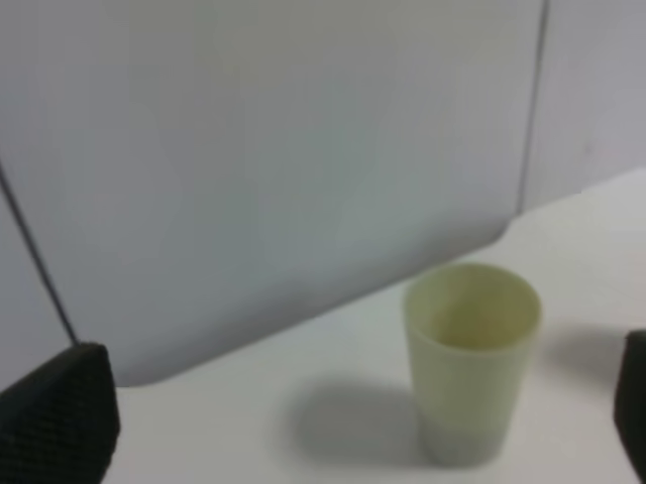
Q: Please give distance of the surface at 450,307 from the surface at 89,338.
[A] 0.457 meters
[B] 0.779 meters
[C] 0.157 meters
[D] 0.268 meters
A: [D]
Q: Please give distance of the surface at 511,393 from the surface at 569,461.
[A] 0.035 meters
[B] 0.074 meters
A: [B]
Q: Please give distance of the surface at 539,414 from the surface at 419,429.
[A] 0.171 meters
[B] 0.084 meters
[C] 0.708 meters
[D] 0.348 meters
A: [B]
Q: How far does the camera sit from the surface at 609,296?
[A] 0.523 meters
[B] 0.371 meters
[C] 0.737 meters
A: [A]
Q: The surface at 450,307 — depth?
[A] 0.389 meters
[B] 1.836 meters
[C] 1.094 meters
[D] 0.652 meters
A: [A]
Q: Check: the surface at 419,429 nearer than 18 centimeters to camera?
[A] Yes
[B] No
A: [B]
